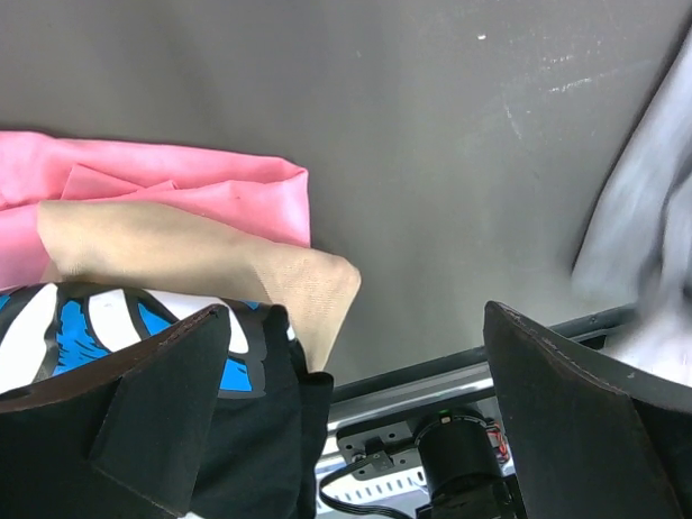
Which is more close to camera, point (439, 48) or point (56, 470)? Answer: It looks like point (56, 470) is nearer.
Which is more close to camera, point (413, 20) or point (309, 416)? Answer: It looks like point (413, 20) is nearer.
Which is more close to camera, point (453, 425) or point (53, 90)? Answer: It looks like point (53, 90) is nearer.
